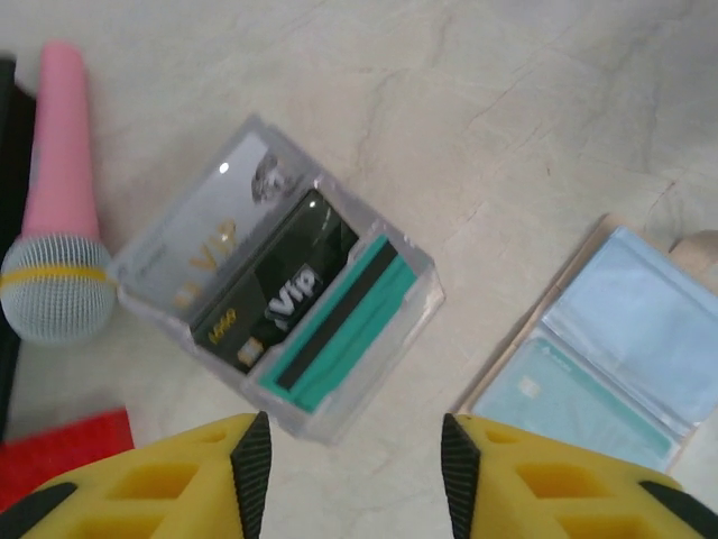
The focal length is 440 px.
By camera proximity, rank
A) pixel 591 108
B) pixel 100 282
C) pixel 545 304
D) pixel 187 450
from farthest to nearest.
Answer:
pixel 591 108 → pixel 545 304 → pixel 100 282 → pixel 187 450

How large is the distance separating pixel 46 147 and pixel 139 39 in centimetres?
10.0

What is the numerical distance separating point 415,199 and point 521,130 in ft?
0.264

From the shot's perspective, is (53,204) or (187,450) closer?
(187,450)

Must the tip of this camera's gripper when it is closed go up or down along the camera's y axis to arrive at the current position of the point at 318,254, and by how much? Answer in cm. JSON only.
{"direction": "up", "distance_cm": 4.3}

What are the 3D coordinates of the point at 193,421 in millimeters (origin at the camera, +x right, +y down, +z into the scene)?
(-86, 81, 237)

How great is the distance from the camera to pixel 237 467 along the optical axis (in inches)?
2.95

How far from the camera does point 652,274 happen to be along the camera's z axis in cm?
24.3

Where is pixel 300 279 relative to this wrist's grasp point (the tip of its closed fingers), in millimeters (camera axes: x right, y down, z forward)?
(-26, -31, 116)

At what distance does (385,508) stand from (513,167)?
20.6cm

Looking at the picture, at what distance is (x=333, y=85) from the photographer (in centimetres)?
27.7

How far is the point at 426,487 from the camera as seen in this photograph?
0.230 m

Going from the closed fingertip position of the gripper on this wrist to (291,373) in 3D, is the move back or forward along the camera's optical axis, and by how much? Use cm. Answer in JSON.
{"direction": "forward", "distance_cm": 10.8}

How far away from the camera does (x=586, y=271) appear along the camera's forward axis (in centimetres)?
24.7

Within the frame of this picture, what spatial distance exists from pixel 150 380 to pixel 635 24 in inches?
14.71

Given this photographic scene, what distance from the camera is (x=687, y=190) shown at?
0.864ft

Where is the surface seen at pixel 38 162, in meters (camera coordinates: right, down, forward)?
(-0.168, -0.058, 0.233)

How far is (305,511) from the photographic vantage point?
22.8cm

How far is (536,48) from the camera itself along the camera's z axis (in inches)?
11.13

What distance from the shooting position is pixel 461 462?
0.083 metres

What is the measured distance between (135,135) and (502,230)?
0.230 meters

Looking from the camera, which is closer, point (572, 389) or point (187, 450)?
point (187, 450)

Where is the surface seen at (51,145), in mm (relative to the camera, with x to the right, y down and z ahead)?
(-164, -68, 237)

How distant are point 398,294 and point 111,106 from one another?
0.711ft

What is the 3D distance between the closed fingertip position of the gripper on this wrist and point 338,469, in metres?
0.156

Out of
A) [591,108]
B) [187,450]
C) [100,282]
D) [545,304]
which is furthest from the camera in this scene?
[591,108]
